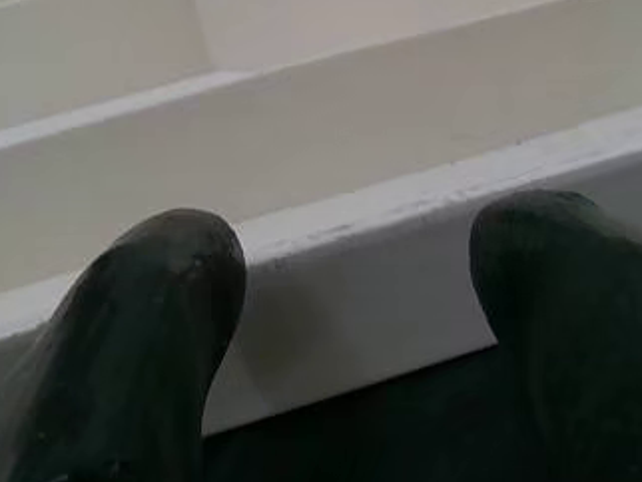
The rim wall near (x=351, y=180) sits 14 centimeters from the camera.
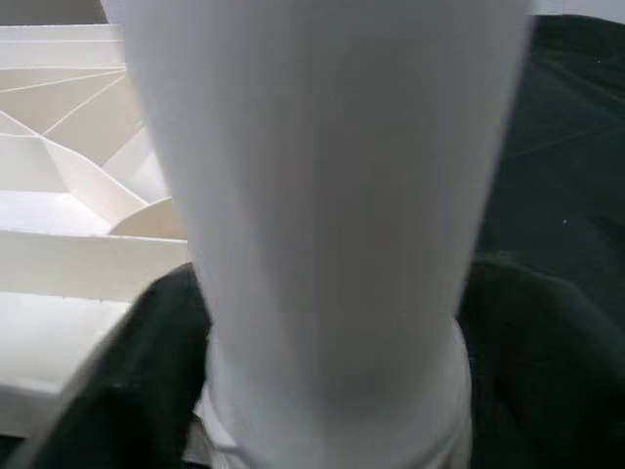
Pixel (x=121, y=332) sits 6 centimeters from the camera.
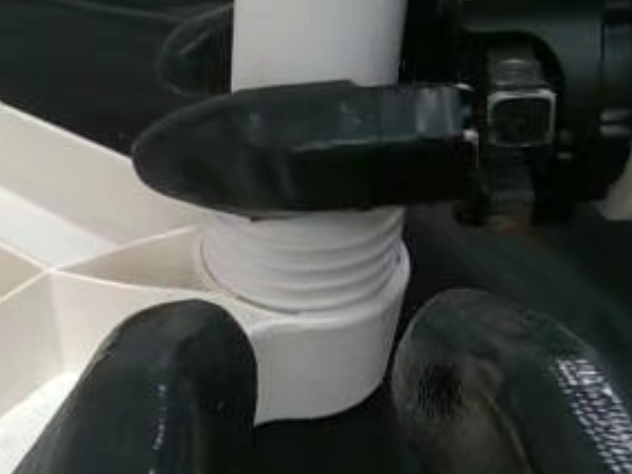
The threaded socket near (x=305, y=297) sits 22 centimeters from the camera.
